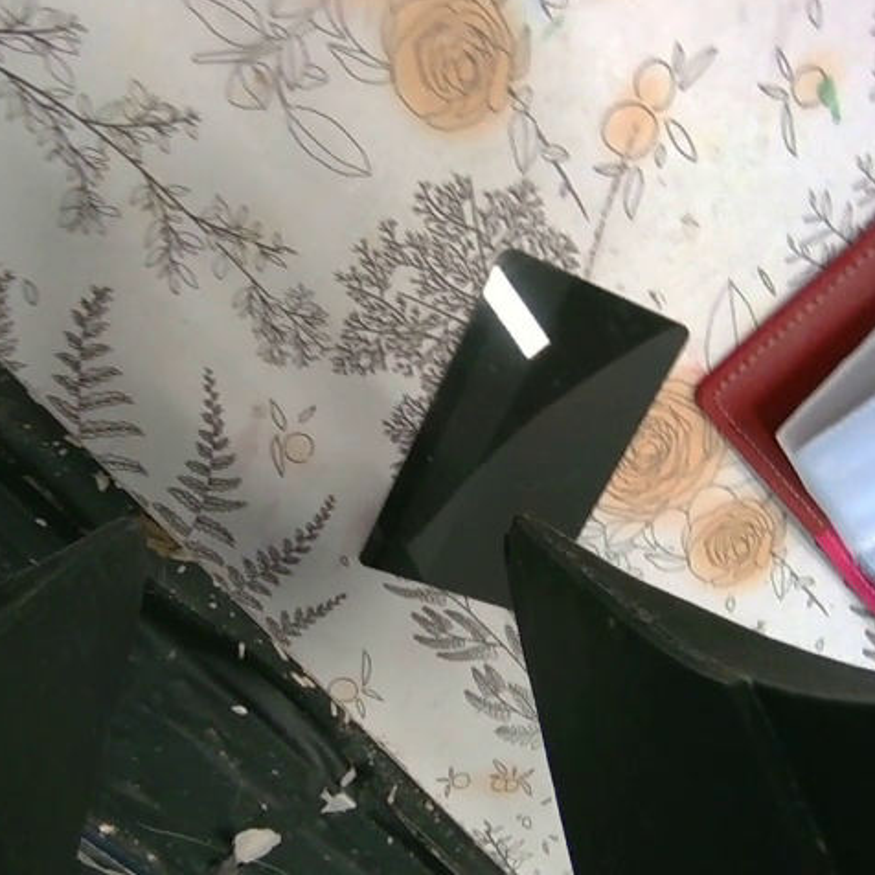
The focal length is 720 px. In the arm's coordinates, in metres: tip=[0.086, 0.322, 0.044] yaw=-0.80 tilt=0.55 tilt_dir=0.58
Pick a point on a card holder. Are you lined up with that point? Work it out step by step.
Card holder: at (749, 396)
Going straight down, the gripper lands at: (312, 484)
Offset right in the image ≈ 0.109 m
Offset up in the image ≈ 0.021 m
Image right, in the arm's axes = (cos(yaw), sin(yaw)) = (cos(-0.80), sin(-0.80)) = (0.697, -0.717)
Image up, in the arm's axes = (-sin(yaw), cos(yaw)) = (0.717, 0.697)
Move = offset right × image right + offset up × image up = 0.109 × (0.697, -0.717) + 0.021 × (0.717, 0.697) = (0.091, -0.064) m
Target = tip + move = (0.086, 0.322) + (0.091, -0.064) = (0.177, 0.258) m
Length of the move = √(0.091² + (-0.064)²) = 0.111 m
Lined up (within 0.02 m)? 0.111 ≥ 0.02, so no
